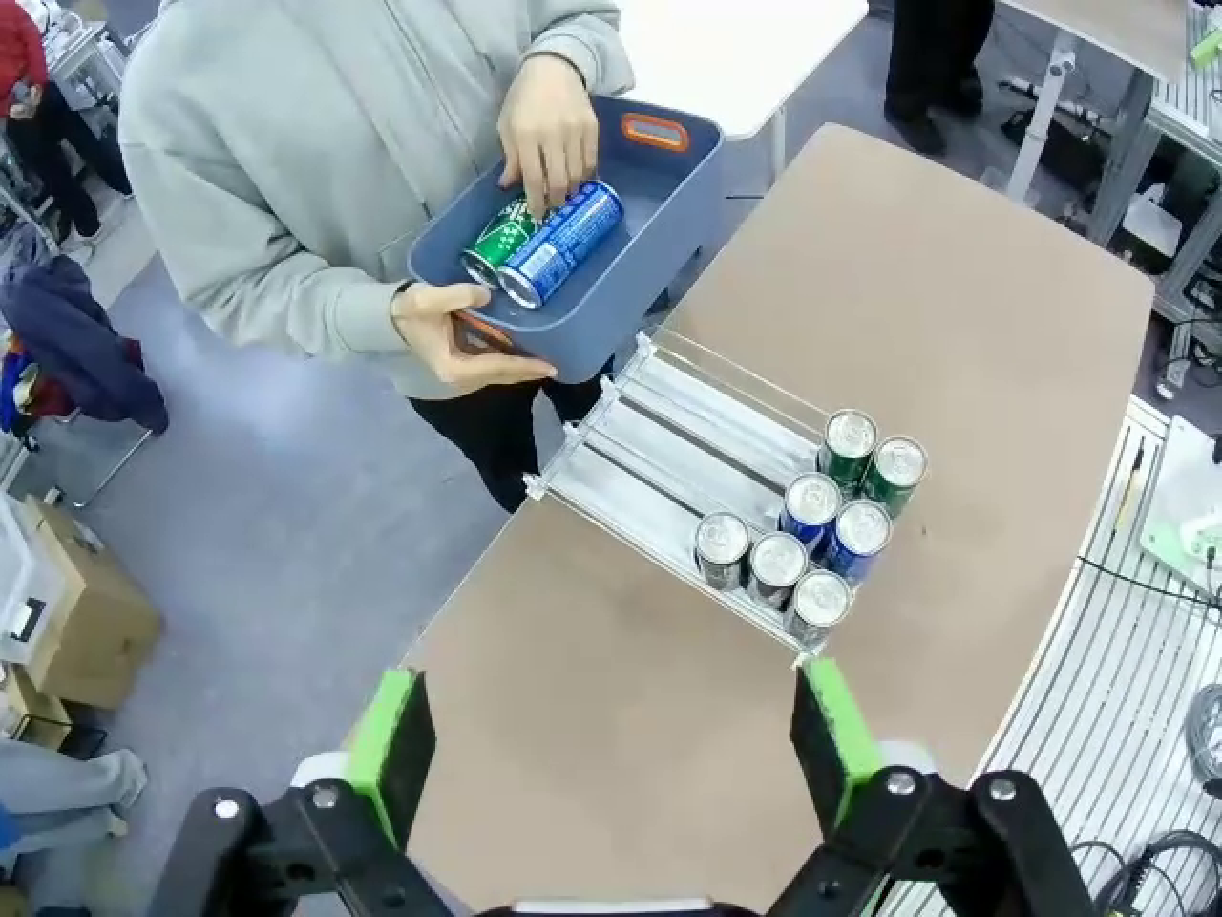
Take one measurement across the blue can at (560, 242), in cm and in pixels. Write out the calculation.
Real size ≈ 4.9 cm
Endpoints: (543, 226), (581, 262)
Apparent size = √((581 - 543)² + (262 - 226)²) = 52 px
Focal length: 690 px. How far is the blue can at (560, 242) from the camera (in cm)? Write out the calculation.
Distance from the camera = focal length · real size / apparent size = 690 · 4.9 / 52 = 65.0 cm
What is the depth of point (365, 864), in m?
0.079
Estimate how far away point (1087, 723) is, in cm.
70.4
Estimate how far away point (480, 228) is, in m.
0.646
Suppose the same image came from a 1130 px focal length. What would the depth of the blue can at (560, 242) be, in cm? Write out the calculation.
Distance from the camera = focal length · real size / apparent size = 1130 · 4.9 / 52 = 106.5 cm
